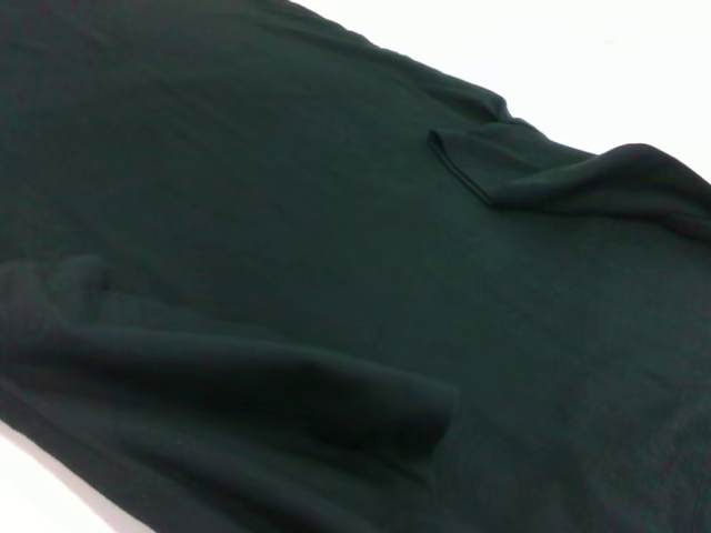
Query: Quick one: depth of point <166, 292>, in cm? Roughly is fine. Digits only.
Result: 32
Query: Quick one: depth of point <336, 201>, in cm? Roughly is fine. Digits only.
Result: 42
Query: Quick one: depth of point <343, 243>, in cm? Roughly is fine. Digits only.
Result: 38
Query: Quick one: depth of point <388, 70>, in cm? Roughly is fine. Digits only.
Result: 60
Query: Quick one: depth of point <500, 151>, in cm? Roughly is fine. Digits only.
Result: 50
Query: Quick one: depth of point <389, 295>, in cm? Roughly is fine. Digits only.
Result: 35
